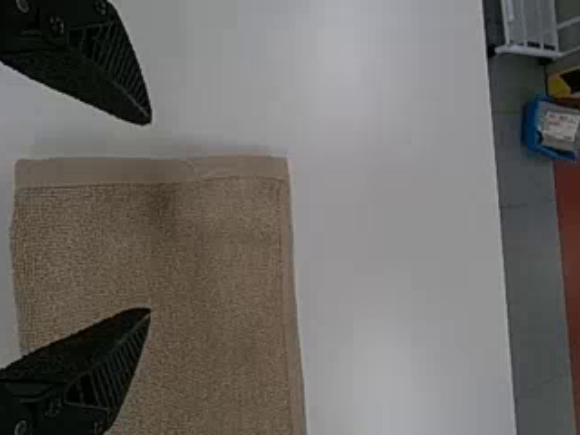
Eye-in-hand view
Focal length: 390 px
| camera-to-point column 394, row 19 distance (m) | 0.337 |
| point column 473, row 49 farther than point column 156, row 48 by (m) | 0.129 |
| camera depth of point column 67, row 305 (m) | 0.223 |
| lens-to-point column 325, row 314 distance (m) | 0.305 |
